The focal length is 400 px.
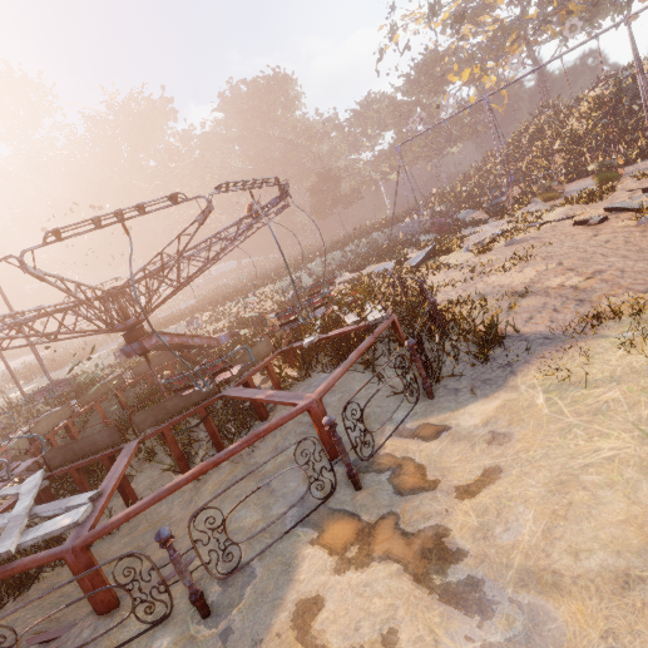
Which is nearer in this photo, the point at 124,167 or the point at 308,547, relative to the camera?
the point at 308,547

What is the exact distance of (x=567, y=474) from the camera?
3.77 m

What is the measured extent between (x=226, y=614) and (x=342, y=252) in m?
29.0

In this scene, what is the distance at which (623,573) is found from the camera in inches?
111

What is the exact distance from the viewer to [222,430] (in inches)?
326

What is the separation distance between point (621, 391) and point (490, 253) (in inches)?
422

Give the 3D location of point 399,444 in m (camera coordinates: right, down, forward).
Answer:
(0.97, 1.57, 5.41)

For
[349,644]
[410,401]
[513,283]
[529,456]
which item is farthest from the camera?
[513,283]

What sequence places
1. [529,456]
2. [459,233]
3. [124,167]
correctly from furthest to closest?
[124,167] → [459,233] → [529,456]

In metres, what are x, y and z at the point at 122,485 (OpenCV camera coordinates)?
(-3.56, 2.82, 7.01)

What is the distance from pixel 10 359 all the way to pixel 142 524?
4704 cm

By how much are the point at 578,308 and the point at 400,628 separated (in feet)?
18.5

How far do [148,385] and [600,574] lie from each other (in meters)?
13.8

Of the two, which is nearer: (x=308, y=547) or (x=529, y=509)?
(x=529, y=509)

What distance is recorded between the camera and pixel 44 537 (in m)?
4.72

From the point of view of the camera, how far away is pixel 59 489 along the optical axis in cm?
833

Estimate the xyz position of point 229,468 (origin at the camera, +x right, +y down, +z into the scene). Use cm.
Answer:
(-161, 242, 683)

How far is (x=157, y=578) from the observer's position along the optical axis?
16.0 feet

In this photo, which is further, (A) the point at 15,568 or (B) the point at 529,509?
(A) the point at 15,568

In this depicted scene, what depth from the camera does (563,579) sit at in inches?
118

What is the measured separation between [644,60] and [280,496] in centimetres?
3339

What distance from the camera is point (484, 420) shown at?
5144 mm

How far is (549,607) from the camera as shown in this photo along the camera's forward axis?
2918 mm
